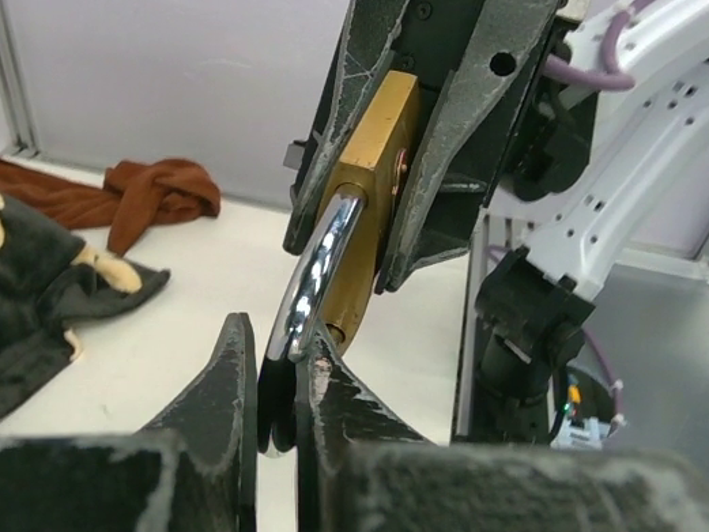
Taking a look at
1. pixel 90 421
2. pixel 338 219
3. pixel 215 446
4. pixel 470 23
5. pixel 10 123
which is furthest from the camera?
pixel 10 123

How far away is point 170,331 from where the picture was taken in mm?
602

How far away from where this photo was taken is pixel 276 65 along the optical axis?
765 mm

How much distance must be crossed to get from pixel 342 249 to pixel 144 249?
24.65 inches

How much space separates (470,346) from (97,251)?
1.400ft

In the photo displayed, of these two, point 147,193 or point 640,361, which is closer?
point 640,361

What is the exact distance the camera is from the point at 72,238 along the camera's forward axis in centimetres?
61.2

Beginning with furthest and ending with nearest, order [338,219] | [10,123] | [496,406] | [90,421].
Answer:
[10,123]
[496,406]
[90,421]
[338,219]

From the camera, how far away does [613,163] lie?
47.8 centimetres

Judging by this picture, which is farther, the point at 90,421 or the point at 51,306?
the point at 51,306

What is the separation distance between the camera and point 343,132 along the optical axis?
161mm

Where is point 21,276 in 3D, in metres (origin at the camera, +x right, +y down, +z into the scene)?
(-0.325, 0.011, 0.540)

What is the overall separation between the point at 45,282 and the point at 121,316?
3.35 inches

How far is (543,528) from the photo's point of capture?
3.4 cm

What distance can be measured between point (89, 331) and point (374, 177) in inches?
21.16

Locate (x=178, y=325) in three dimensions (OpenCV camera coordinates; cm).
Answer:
(-18.8, 6.4, 61.1)

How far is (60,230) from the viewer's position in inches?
23.54

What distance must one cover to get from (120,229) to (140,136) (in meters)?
0.242

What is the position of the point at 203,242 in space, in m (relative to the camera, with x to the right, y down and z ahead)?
(-0.191, -0.029, 0.723)

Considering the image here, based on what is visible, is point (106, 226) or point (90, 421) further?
point (106, 226)

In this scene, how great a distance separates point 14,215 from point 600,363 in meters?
0.612

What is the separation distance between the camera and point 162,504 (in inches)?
1.30

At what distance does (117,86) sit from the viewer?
82.4cm
